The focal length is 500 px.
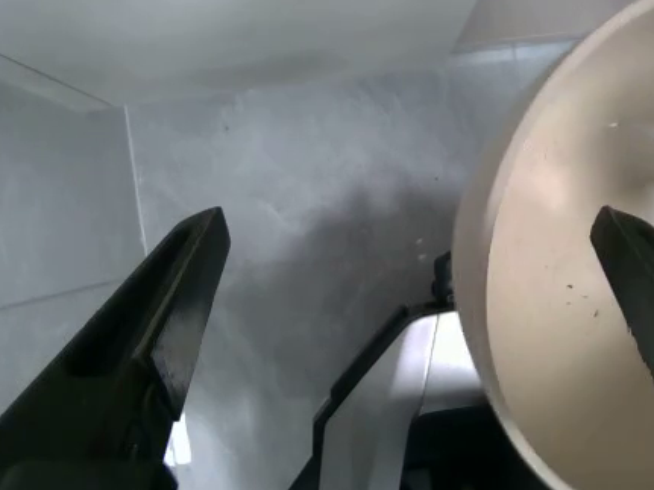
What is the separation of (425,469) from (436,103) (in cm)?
48.4

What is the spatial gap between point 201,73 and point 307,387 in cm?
45.9

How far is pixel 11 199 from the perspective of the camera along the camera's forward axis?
0.498 m

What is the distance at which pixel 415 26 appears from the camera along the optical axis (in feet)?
1.426

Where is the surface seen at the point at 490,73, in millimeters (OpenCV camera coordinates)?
(237, -248, 690)

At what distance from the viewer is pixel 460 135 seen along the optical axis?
699 mm

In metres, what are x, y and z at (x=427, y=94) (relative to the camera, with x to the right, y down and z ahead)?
(0.145, -0.217, 0.699)

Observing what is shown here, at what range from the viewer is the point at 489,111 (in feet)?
2.275

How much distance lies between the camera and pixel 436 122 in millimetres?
700

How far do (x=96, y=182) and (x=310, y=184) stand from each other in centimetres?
27.5

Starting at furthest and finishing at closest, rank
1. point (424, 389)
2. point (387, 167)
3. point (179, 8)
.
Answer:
1. point (387, 167)
2. point (424, 389)
3. point (179, 8)

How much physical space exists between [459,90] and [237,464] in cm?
64.5

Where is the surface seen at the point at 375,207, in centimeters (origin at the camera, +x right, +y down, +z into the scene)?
(7.1, -5.6, 71.5)

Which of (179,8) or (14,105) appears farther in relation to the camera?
(14,105)

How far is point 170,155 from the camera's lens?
73.1 cm

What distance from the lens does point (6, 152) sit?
499 mm

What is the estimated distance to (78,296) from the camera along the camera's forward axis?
0.583 metres

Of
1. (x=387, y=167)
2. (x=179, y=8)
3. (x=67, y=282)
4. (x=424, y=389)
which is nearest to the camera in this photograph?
(x=179, y=8)

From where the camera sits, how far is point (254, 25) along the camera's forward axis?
39.6cm

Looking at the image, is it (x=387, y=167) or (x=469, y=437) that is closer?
(x=469, y=437)

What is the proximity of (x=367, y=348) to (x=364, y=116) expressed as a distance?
1.151ft

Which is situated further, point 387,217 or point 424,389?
point 387,217

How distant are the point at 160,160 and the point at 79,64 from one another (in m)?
0.293
